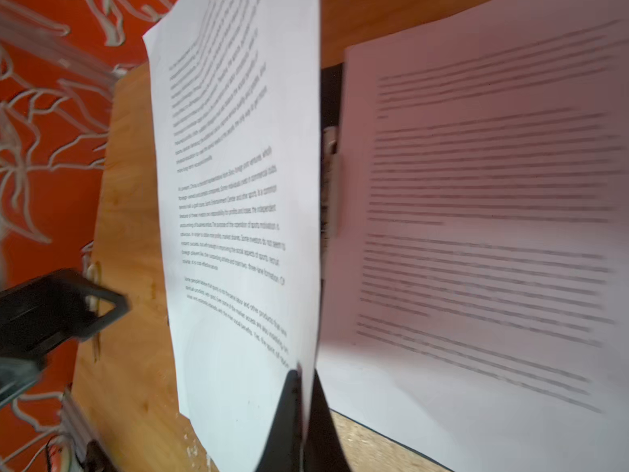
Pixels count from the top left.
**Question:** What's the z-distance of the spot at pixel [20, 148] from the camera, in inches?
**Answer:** 21.7 inches.

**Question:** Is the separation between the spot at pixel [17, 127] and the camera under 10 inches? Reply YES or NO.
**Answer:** NO

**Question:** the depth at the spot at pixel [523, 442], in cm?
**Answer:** Looks like 17.2 centimetres.

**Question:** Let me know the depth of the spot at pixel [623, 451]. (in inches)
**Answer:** Its depth is about 5.9 inches.

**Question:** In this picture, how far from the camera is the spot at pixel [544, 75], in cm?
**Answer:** About 18.0 centimetres.

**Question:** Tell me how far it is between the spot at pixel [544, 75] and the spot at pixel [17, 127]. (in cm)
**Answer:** Around 87.8 centimetres, point to point.

